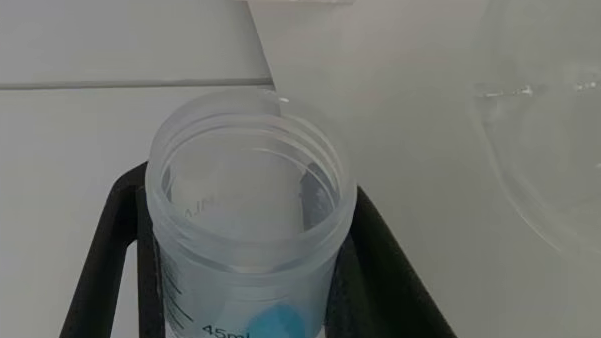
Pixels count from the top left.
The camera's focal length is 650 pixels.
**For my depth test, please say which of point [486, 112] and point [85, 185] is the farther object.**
Of point [486, 112] and point [85, 185], the one with the larger depth is point [85, 185].

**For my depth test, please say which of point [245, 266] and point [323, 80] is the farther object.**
Of point [245, 266] and point [323, 80], the one with the larger depth is point [323, 80].

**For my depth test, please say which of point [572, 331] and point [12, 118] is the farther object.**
Of point [572, 331] and point [12, 118], the one with the larger depth is point [12, 118].

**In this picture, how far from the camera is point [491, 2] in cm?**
The image puts point [491, 2] at a depth of 29.8 centimetres.

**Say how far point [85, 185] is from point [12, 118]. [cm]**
A straight line from point [85, 185] to point [12, 118] would be 6.1 centimetres long.

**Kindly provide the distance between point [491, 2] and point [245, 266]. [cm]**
Going straight from point [491, 2] to point [245, 266] covers 23.6 centimetres.

